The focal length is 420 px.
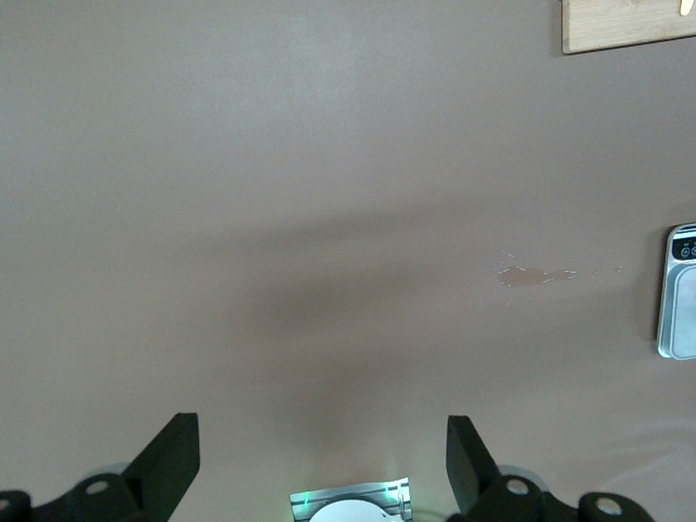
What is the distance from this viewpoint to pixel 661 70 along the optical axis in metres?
0.516

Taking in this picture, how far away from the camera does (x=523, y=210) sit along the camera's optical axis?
1.841 feet

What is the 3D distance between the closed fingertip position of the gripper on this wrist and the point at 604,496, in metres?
0.096

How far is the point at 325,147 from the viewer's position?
52.1 cm

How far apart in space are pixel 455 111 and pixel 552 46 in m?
0.136

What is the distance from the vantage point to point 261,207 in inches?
21.19

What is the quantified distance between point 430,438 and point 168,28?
662mm

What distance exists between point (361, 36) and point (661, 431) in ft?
2.494

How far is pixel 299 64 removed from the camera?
49.1 centimetres

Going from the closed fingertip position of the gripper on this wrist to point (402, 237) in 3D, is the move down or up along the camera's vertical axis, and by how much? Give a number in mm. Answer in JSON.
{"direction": "up", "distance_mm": 100}

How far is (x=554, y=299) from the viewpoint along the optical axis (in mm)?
603

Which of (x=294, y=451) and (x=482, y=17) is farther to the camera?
(x=294, y=451)

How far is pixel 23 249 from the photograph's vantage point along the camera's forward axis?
536 mm

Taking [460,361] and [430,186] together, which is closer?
[430,186]

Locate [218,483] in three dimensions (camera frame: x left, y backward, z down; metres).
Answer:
(0.212, -0.665, 0.346)

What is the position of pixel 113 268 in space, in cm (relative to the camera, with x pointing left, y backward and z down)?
(31.2, -55.0, 0.3)

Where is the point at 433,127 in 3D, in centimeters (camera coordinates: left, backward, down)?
(-10.2, -52.2, -17.1)

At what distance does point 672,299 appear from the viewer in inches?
23.05

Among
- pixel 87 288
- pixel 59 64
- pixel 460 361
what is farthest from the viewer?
pixel 460 361

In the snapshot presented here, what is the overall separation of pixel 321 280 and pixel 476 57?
13.27 inches

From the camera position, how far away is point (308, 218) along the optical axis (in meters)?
0.546

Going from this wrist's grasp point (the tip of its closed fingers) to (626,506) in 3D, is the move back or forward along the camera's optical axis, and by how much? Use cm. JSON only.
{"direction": "back", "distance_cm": 7.1}

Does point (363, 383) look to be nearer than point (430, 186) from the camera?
No

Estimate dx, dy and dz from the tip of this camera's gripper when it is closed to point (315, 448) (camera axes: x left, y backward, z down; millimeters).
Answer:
(45, -492, 223)

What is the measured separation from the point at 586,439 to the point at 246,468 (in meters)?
0.552

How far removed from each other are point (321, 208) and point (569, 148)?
1.078ft

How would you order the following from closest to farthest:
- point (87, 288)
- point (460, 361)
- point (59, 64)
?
point (59, 64) → point (87, 288) → point (460, 361)
